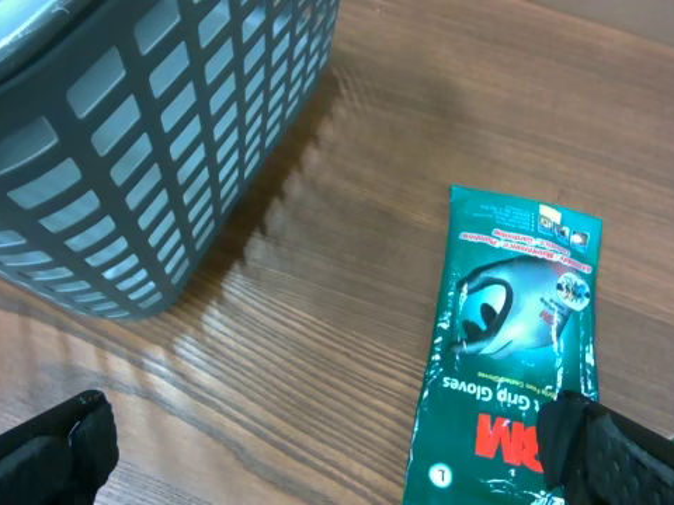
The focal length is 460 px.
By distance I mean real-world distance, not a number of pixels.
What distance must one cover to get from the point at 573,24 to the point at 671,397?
0.45 m

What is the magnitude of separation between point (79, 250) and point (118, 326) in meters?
0.17

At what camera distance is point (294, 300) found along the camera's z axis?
14.91 inches

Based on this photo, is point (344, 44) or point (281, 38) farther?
point (344, 44)

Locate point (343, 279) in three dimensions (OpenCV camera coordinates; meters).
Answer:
(0.005, 0.023, 0.390)

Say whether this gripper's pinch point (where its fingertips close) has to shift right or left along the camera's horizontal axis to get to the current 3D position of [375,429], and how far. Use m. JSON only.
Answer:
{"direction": "right", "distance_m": 0.030}

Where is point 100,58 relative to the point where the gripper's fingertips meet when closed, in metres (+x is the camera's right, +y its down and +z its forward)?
(-0.080, -0.101, 0.060)

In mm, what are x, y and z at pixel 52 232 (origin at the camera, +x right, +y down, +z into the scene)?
(-118, -8, 187)

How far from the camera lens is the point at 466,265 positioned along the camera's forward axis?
0.38 meters

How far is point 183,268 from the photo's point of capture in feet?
1.07

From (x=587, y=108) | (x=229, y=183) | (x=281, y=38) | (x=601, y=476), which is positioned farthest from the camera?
(x=587, y=108)

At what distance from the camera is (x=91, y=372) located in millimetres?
342

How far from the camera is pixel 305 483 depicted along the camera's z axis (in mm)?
319

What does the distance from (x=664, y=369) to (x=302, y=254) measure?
31.6cm

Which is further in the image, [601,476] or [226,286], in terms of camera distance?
[226,286]

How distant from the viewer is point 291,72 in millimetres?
346

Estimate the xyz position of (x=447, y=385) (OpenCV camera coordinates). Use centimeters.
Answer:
(8.3, 9.9, 34.1)

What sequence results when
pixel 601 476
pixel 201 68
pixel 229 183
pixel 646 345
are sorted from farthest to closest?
pixel 646 345
pixel 229 183
pixel 201 68
pixel 601 476

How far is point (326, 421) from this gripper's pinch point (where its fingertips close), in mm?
260

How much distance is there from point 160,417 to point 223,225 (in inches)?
6.52

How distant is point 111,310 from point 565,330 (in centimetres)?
34.0

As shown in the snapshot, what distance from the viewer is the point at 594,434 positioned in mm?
81

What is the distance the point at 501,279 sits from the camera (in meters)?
0.38

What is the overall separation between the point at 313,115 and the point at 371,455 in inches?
12.77

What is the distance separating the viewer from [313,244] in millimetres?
403

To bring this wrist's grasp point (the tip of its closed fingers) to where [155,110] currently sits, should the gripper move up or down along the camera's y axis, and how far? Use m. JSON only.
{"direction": "up", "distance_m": 0.097}

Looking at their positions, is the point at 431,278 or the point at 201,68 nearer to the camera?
the point at 201,68
